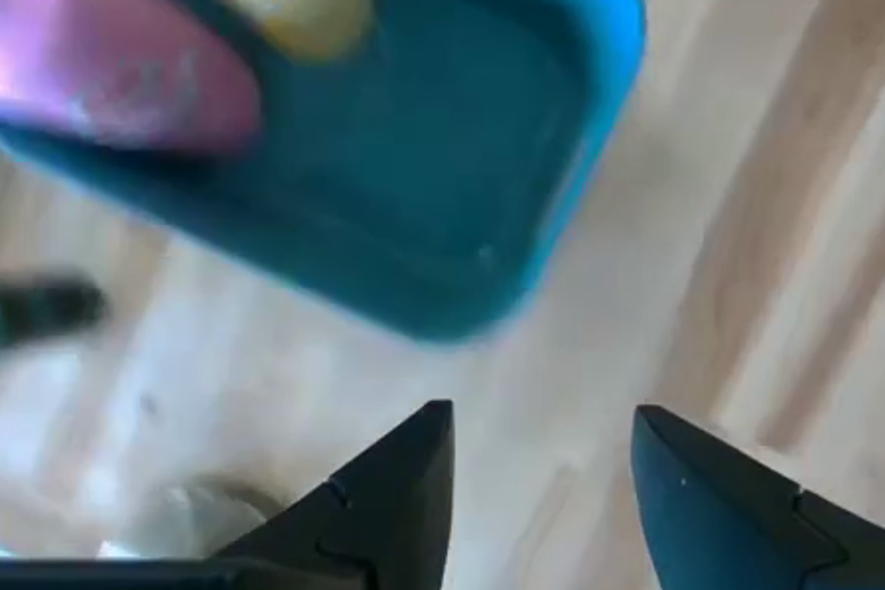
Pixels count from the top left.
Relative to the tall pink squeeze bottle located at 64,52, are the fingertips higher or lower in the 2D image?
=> lower
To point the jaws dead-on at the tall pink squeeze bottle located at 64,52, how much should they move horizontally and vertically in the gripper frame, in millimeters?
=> left by 115, up by 67
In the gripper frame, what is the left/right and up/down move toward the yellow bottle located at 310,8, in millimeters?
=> left by 73, up by 85
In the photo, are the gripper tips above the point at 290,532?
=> yes
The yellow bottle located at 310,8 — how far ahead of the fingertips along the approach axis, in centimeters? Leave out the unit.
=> 14.6
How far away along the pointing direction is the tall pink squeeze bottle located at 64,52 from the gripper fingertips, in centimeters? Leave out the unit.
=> 7.2
